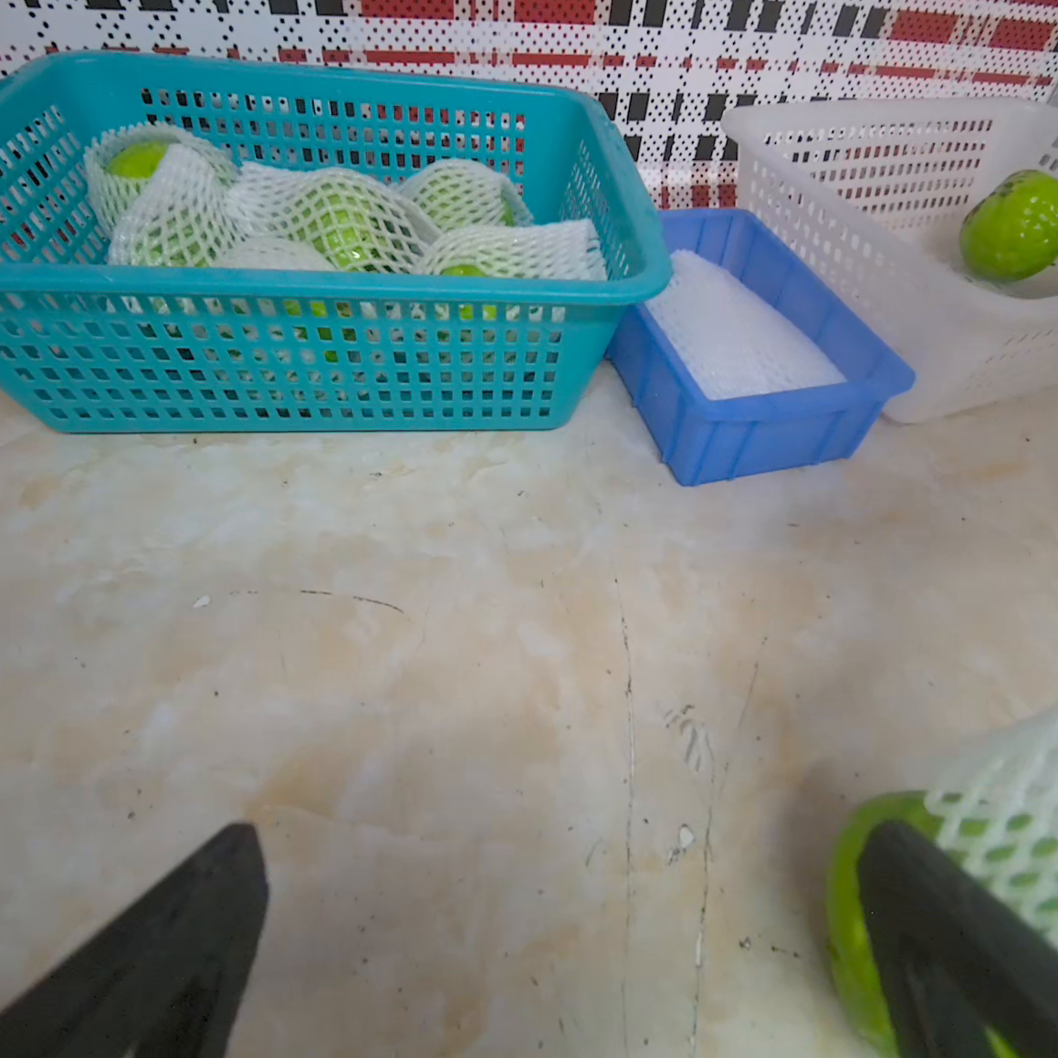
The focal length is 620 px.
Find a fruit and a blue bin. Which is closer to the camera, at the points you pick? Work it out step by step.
Fruit: at (1016, 228), depth ≈ 48.7 cm
Blue bin: at (736, 437), depth ≈ 32.2 cm
Compare the depths: 32.2 < 48.7
Closer: blue bin
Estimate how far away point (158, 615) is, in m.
0.264
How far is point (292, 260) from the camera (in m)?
0.297
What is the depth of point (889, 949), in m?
0.089
